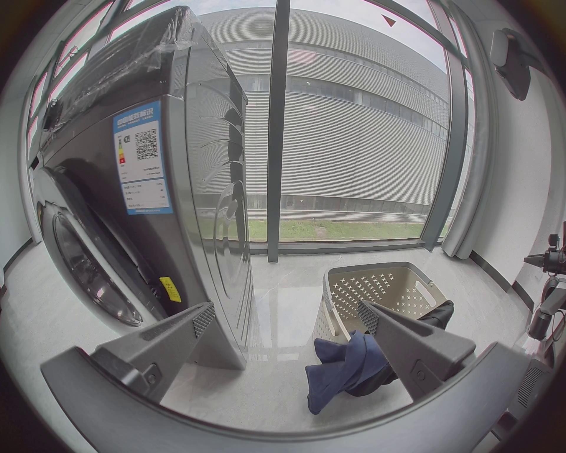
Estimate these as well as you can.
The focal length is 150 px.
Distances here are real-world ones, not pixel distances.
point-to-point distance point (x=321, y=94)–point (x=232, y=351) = 118.6 centimetres.
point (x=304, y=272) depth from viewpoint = 90.9 centimetres.
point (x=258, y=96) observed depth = 65.3 centimetres.
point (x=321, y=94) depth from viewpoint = 69.1 centimetres.
